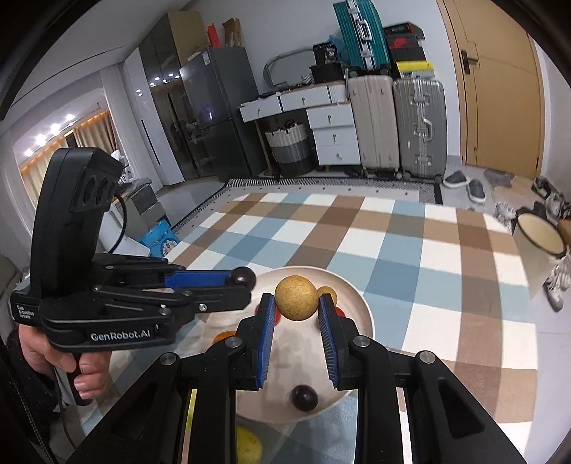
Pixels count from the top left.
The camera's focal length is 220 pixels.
distance camera to the rough tan round fruit at (x=296, y=298): 0.1 metres
distance camera to the surface at (x=245, y=105): 1.6 metres
distance camera to the surface at (x=195, y=203): 2.2 metres
distance camera to the surface at (x=378, y=112): 1.2 metres
distance camera to the surface at (x=247, y=107): 1.6 metres
distance camera to the surface at (x=175, y=316): 0.1 metres
the surface at (x=155, y=182) z-depth: 2.9 metres
the rough tan round fruit at (x=296, y=298) ↔ the small dark plum at (x=303, y=398) distance: 0.1 metres
